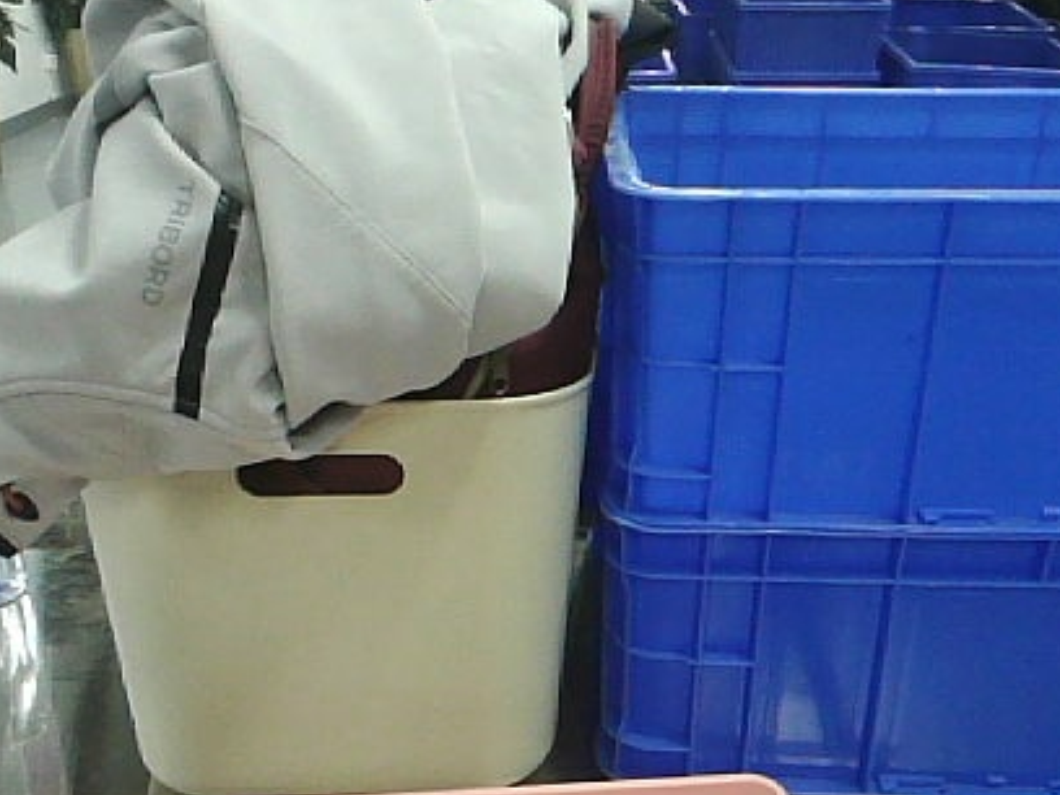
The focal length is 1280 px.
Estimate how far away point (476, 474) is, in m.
0.594
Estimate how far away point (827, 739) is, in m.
0.675
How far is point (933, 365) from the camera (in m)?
0.582
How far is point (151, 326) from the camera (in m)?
0.471
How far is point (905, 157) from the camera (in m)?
0.832
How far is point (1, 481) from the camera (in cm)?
50.2
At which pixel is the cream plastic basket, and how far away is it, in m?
(383, 604), 0.626 m
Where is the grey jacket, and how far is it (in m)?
(292, 188), 0.459 m
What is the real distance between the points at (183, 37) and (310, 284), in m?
0.112
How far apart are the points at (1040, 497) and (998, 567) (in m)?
0.040
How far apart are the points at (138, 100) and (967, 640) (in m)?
0.461
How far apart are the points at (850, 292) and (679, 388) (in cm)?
8.7
